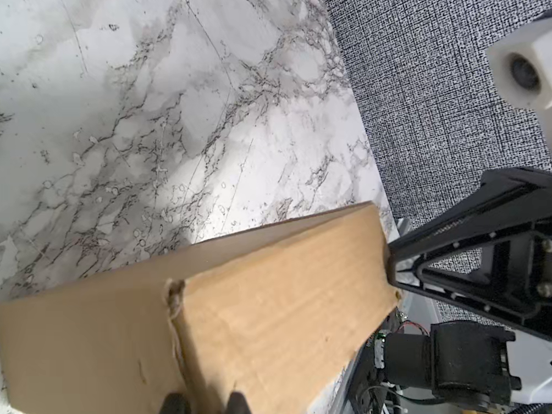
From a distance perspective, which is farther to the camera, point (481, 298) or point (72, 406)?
point (481, 298)

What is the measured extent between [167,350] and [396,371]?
1.578 feet

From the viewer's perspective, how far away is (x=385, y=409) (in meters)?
0.550

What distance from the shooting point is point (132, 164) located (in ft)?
0.818

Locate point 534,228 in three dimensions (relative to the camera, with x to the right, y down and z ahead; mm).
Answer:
(104, 8, 181)

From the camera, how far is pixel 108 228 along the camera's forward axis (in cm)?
22.6

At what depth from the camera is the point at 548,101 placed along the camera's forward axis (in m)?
0.178

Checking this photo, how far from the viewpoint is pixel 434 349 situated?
1.576ft

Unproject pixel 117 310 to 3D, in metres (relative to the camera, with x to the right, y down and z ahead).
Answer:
(-0.044, 0.027, 0.096)

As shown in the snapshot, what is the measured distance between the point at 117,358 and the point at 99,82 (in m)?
0.197

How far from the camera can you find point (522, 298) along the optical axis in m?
0.193

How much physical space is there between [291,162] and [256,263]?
341mm

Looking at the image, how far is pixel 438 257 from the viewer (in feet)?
0.626

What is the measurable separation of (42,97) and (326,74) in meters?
0.434

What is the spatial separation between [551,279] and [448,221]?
1.70 inches

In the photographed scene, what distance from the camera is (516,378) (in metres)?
0.430

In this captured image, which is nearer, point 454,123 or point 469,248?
point 469,248

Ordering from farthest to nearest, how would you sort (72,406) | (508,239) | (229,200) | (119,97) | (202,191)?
(229,200), (202,191), (119,97), (508,239), (72,406)

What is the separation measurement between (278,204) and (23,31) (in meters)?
0.275

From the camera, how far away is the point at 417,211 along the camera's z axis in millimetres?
772

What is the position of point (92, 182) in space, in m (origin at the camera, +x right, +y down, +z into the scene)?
(-0.118, -0.014, 0.220)

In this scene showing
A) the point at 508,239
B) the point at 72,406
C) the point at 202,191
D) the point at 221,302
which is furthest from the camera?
the point at 202,191
